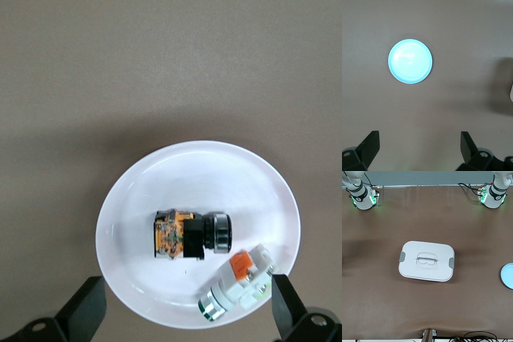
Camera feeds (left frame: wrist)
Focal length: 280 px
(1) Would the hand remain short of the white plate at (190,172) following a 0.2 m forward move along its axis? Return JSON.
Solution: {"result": false}
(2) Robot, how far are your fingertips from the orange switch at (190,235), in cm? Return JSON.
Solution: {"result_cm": 8.2}
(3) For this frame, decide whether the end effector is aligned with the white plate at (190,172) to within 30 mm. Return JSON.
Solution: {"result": false}
